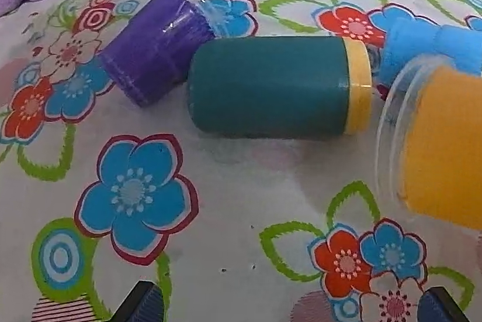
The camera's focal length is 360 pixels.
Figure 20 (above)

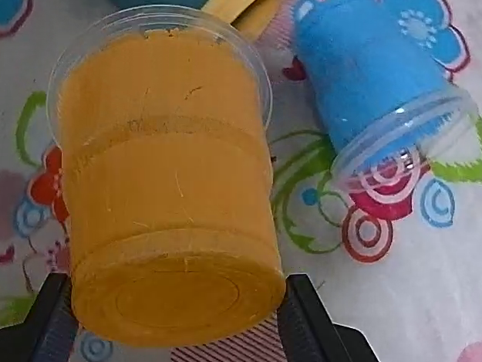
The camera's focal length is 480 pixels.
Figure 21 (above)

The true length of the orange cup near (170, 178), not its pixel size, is 10.0 centimeters.
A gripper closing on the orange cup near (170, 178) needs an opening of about 5.5 centimeters.
